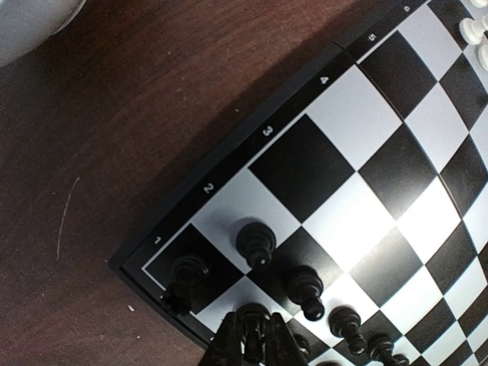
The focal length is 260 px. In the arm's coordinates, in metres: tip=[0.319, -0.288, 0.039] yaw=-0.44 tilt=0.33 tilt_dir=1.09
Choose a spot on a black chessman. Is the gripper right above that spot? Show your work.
Black chessman: pixel (303, 286)
Spot straight below the gripper: (253, 323)
Gap right in the picture ≈ 0.021 m
Gap up in the picture ≈ 0.014 m
Picture right, in the arm's axes = (cos(yaw), sin(yaw)) = (cos(-0.44), sin(-0.44)) = (0.905, -0.426)
Picture up, in the arm's axes = (-sin(yaw), cos(yaw)) = (0.426, 0.905)
Move = gap right * picture right + gap up * picture up = 0.021 * (0.905, -0.426) + 0.014 * (0.426, 0.905) = (0.025, 0.004) m
Target = tip + move = (0.319, -0.288) + (0.025, 0.004) = (0.344, -0.284) m
Distance to move = sqrt(0.025^2 + 0.004^2) = 0.025 m
Lined up (within 0.02 m)? 0.025 >= 0.02, so no
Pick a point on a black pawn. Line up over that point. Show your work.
Black pawn: pixel (345, 320)
Spot straight below the gripper: (253, 323)
Gap right in the picture ≈ 0.042 m
Gap up in the picture ≈ -0.008 m
Picture right, in the arm's axes = (cos(yaw), sin(yaw)) = (cos(-0.44), sin(-0.44)) = (0.905, -0.426)
Picture up, in the arm's axes = (-sin(yaw), cos(yaw)) = (0.426, 0.905)
Move = gap right * picture right + gap up * picture up = 0.042 * (0.905, -0.426) + (-0.008) * (0.426, 0.905) = (0.035, -0.025) m
Target = tip + move = (0.319, -0.288) + (0.035, -0.025) = (0.354, -0.313) m
Distance to move = sqrt(0.035^2 + (-0.025)^2) = 0.043 m
Lined up before the move (within 0.02 m)? 0.043 >= 0.02, so no
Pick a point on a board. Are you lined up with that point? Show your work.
Board: pixel (360, 163)
Spot straight below the gripper: (253, 323)
Gap right in the picture ≈ 0.044 m
Gap up in the picture ≈ 0.064 m
Picture right, in the arm's axes = (cos(yaw), sin(yaw)) = (cos(-0.44), sin(-0.44)) = (0.905, -0.426)
Picture up, in the arm's axes = (-sin(yaw), cos(yaw)) = (0.426, 0.905)
Move = gap right * picture right + gap up * picture up = 0.044 * (0.905, -0.426) + 0.064 * (0.426, 0.905) = (0.067, 0.039) m
Target = tip + move = (0.319, -0.288) + (0.067, 0.039) = (0.386, -0.249) m
Distance to move = sqrt(0.067^2 + 0.039^2) = 0.078 m
Lined up (within 0.02 m)? 0.078 >= 0.02, so no
